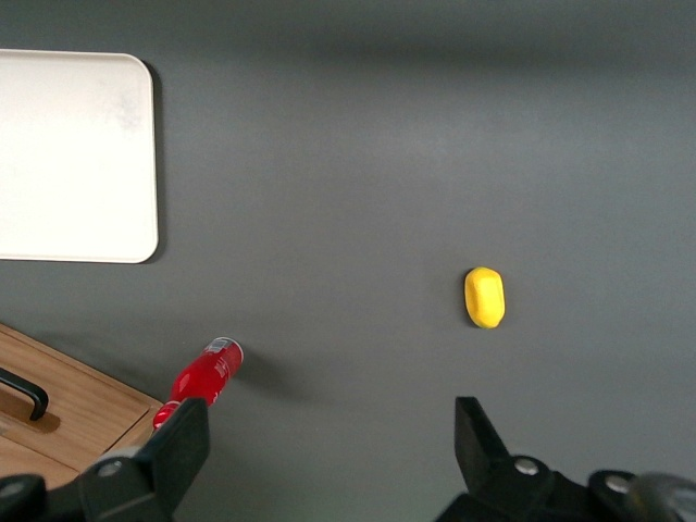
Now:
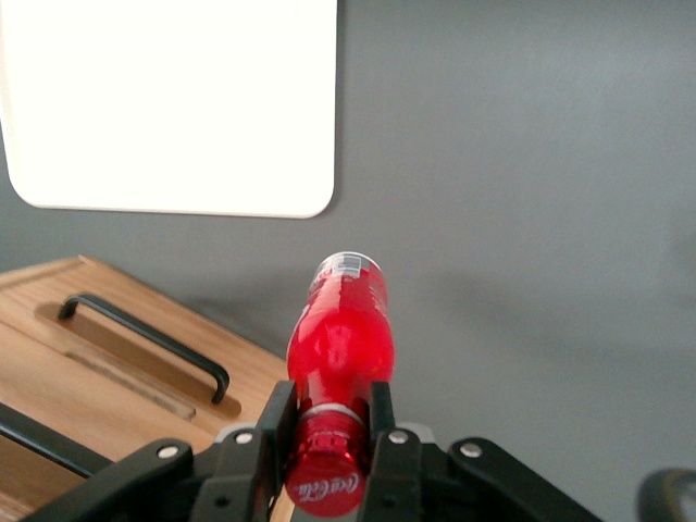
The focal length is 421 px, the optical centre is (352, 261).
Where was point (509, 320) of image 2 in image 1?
[311, 344]
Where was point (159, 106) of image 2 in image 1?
[8, 172]
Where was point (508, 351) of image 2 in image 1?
[312, 370]
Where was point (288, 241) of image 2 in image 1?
[124, 283]
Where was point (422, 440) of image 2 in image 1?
on the gripper
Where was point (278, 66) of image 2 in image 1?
[109, 142]
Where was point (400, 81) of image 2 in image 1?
[208, 154]
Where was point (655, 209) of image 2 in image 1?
[415, 253]
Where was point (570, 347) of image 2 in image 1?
[362, 365]
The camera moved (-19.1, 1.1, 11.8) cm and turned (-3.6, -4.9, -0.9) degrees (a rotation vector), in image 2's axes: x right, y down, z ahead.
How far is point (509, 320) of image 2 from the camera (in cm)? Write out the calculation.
Same point in image 1: (311, 344)
Lens distortion: small
Without the rotation = (311, 344) rotated by (3.6, 4.9, 0.9) degrees = (346, 316)
Disparity in x = 346 - 509 = -163 px
Pixels from centre = 346 - 352 = -6 px
Depth = (focal length × move right - pixels from centre × move ahead) / disparity = (421 × (-19.1) - (-6) × 11.8) / (-163) = (-8041.1 - (-70.8)) / (-163) = -7970.3 / (-163) = 48.9 cm
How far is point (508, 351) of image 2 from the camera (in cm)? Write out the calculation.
Same point in image 1: (312, 370)
Lens distortion: small
Without the rotation = (312, 370) rotated by (3.6, 4.9, 0.9) degrees = (347, 341)
Disparity in x = 347 - 508 = -161 px
Pixels from centre = 347 - 352 = -5 px
Depth = (focal length × move right - pixels from centre × move ahead) / disparity = (421 × (-19.1) - (-5) × 11.8) / (-161) = (-8041.1 - (-59)) / (-161) = -7982.1 / (-161) = 49.6 cm
